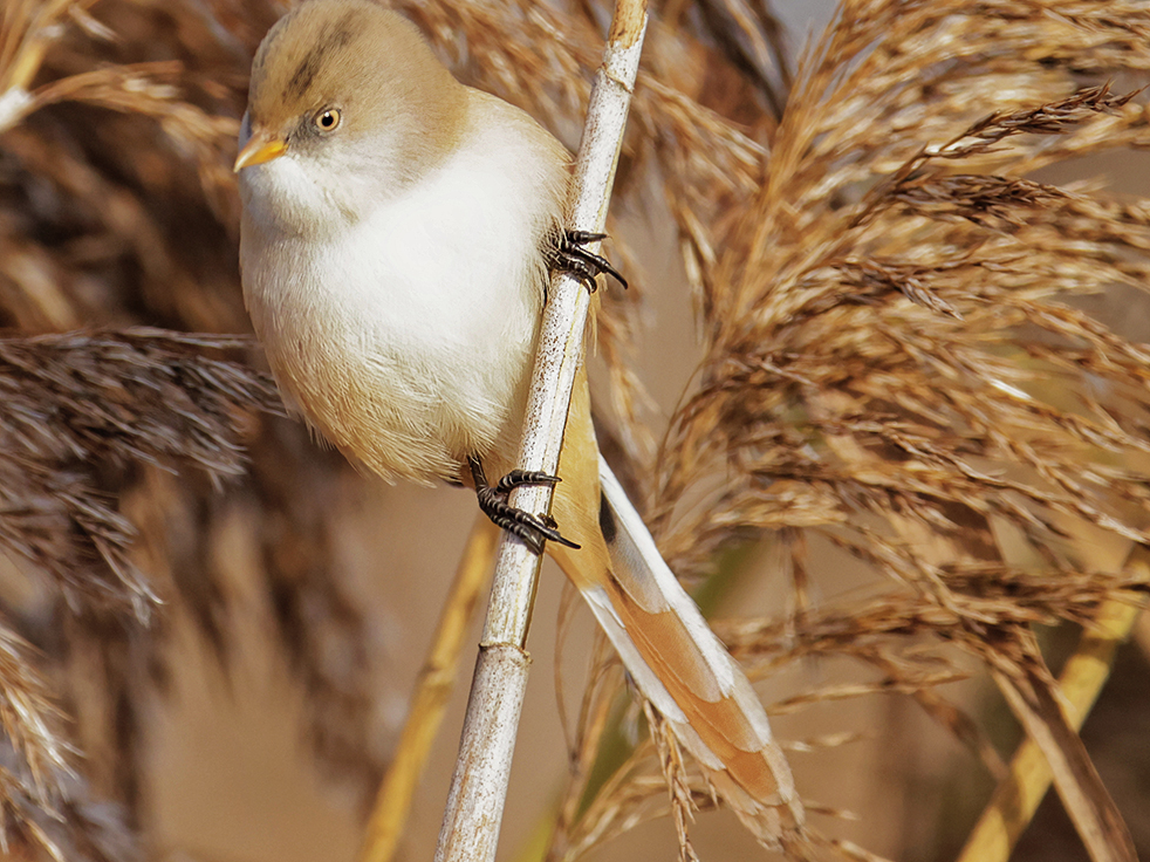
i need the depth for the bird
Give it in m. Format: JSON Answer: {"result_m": 0.165}
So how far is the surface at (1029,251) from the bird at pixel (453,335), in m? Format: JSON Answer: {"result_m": 0.095}
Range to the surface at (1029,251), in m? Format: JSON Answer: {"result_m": 0.189}
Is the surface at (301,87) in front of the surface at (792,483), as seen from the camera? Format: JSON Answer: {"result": true}
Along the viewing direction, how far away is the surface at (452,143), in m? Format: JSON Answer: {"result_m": 0.170}
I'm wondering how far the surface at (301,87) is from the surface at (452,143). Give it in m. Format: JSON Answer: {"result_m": 0.023}
